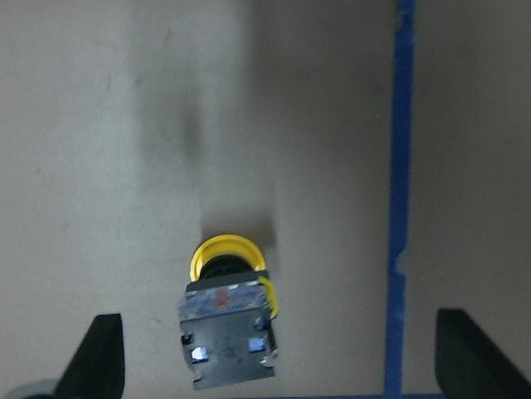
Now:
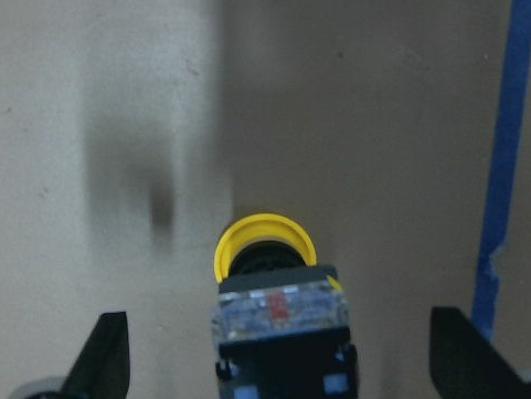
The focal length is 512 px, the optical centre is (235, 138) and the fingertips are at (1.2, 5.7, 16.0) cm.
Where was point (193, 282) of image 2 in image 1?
[175, 286]
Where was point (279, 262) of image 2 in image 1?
[231, 269]
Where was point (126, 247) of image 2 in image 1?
[126, 263]
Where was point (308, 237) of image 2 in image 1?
[257, 249]
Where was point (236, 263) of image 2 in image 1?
[203, 271]
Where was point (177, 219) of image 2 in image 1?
[161, 241]
